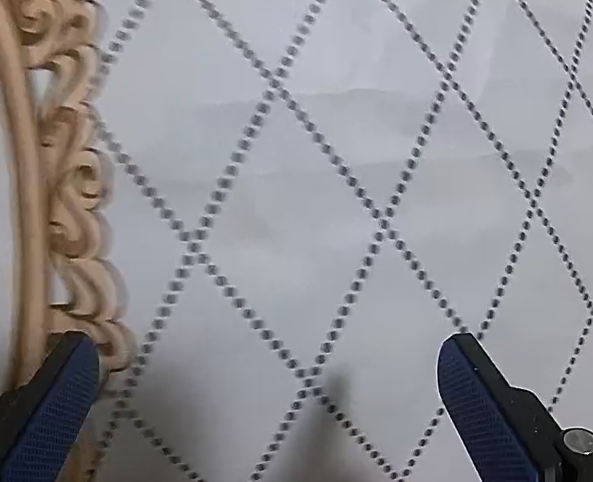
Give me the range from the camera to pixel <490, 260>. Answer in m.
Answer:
0.185 metres.
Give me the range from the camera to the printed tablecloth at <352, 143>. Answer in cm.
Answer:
I'd say 17.3 centimetres.
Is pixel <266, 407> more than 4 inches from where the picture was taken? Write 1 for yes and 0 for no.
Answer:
1
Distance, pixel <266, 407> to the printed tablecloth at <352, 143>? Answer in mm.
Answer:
About 100 millimetres, straight-line.
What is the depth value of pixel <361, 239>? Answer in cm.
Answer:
It's 17.5 centimetres away.
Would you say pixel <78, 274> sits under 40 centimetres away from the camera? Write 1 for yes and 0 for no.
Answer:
1
